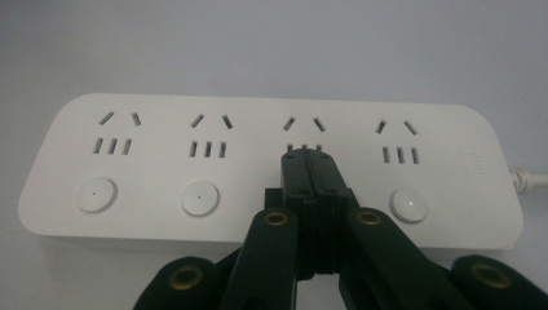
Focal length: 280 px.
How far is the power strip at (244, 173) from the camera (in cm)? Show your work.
Actual size ≈ 20.1 cm
Edges: (32, 168), (510, 181)
Size in pixels = √((510 − 32)² + (181 − 168)²) = 478 px
Depth = focal length × actual size / size in pixels = 280 × 20.1 / 478 = 11.8 cm
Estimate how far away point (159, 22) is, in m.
0.199
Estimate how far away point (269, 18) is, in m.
0.202
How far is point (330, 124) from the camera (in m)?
0.128
